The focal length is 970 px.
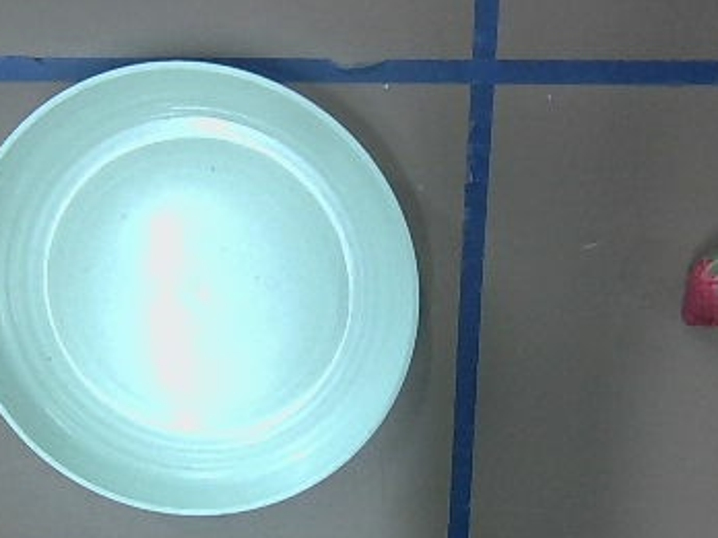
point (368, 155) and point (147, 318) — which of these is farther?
point (147, 318)

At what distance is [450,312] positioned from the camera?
17.09 inches

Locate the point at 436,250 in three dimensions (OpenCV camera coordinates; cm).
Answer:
(3.4, -0.8, 42.8)

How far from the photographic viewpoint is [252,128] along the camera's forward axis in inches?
16.08

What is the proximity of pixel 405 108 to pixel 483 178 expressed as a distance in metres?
0.04

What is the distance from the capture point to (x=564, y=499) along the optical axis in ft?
1.48

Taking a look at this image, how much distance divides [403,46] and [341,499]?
208 millimetres

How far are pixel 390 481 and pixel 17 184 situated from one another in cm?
21.4

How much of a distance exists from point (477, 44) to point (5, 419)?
0.849 ft

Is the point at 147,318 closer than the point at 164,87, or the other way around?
the point at 164,87

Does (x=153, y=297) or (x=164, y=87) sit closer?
(x=164, y=87)

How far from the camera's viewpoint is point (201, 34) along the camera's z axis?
1.351ft

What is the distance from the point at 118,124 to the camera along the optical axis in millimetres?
406

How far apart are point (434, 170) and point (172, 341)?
0.14 metres

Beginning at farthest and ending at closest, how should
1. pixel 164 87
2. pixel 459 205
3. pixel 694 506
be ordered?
pixel 694 506
pixel 459 205
pixel 164 87

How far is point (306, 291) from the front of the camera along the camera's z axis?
0.43 meters

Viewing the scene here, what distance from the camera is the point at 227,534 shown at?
45.7cm

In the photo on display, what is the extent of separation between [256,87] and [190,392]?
0.458 ft

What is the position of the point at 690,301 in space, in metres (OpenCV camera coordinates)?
(0.142, 0.015, 0.420)

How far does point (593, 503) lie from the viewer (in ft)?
1.48

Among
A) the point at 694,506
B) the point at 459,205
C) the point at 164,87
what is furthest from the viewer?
the point at 694,506

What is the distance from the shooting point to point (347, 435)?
16.76 inches

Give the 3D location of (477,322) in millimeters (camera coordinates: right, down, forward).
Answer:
(53, 24, 435)
